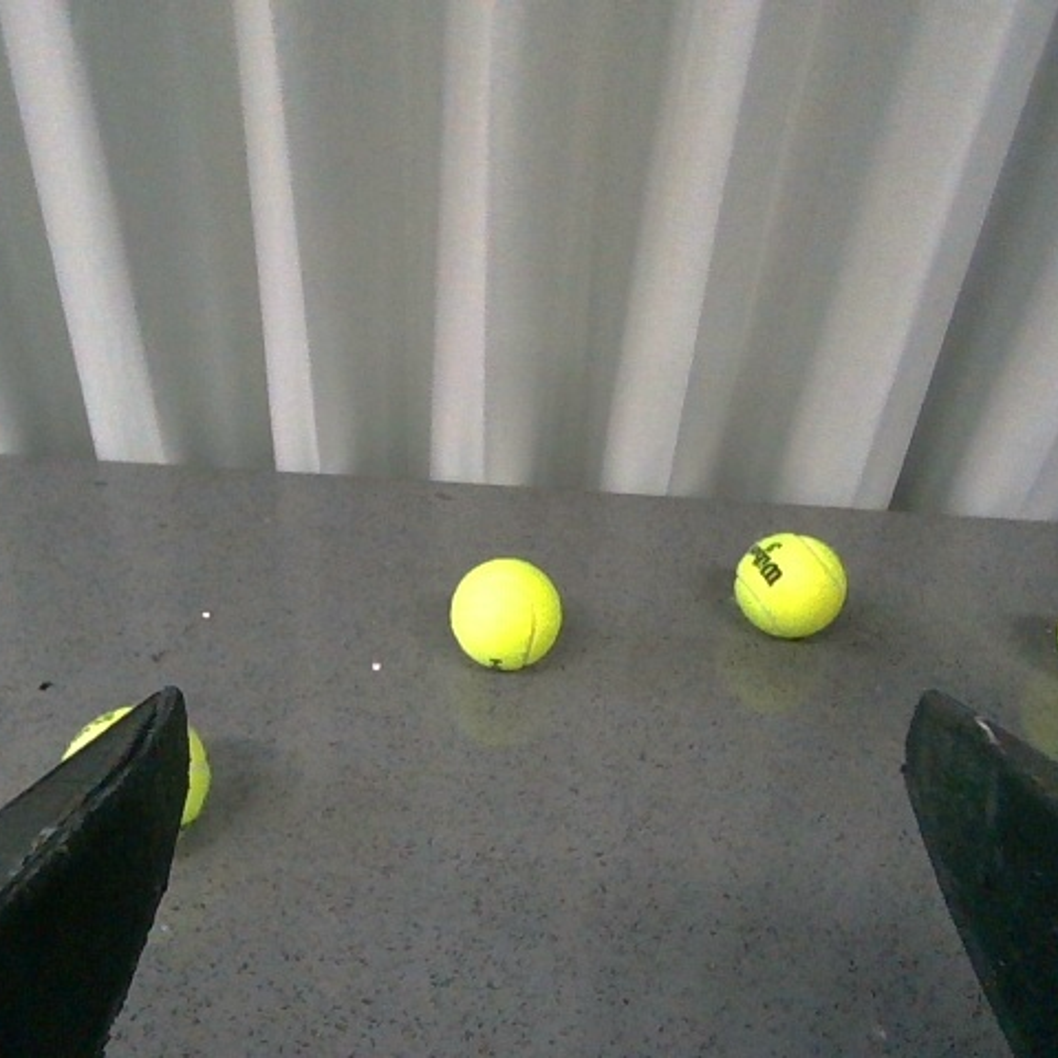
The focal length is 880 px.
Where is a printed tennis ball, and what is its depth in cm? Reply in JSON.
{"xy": [508, 611], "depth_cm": 51.4}
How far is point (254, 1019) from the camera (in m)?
0.35
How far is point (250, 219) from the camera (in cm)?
66.1
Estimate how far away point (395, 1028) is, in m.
0.35
